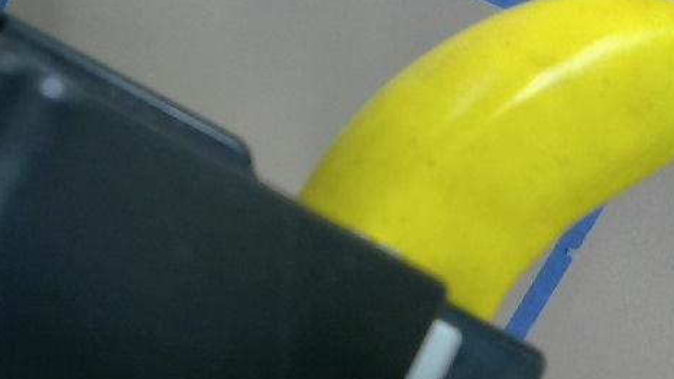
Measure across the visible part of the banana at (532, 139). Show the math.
True size ≈ 3.8 cm
Endpoints: (450, 40), (591, 210)
Size in pixels = sqrt((591 - 450)^2 + (210 - 40)^2) = 221 px
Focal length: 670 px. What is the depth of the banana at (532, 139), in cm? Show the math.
Distance from the camera = focal length * true size / size in pixels = 670 * 3.8 / 221 = 11.5 cm
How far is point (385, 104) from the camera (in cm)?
11.7
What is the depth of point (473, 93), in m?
0.110
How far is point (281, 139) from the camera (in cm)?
39.7
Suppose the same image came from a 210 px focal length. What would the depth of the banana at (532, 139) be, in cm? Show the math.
Distance from the camera = focal length * true size / size in pixels = 210 * 3.8 / 221 = 3.6 cm
